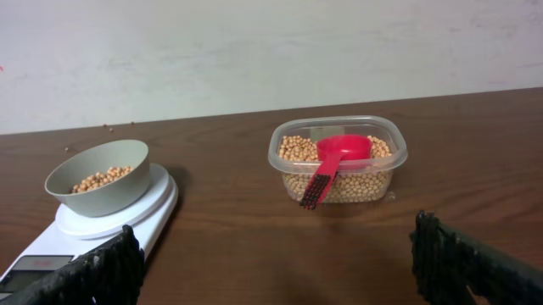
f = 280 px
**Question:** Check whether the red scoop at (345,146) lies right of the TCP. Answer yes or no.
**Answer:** Yes.

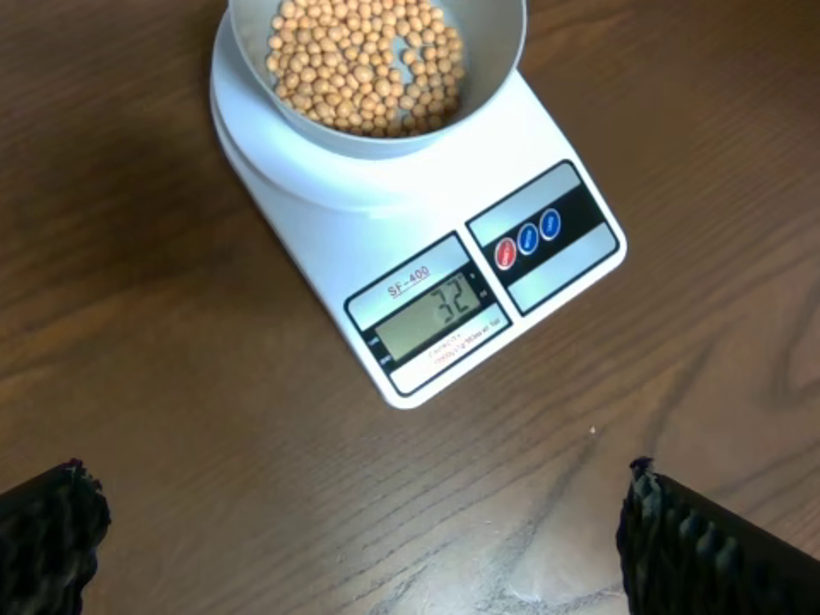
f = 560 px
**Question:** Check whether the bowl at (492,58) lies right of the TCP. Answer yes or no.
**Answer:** Yes.

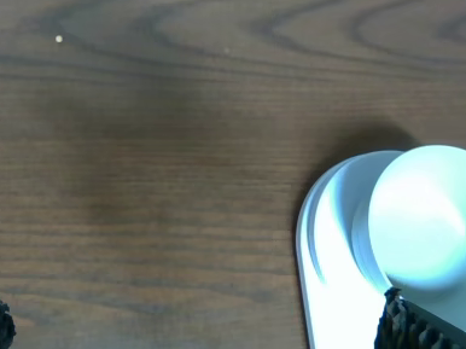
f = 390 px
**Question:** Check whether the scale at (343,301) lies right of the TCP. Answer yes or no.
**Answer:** Yes.

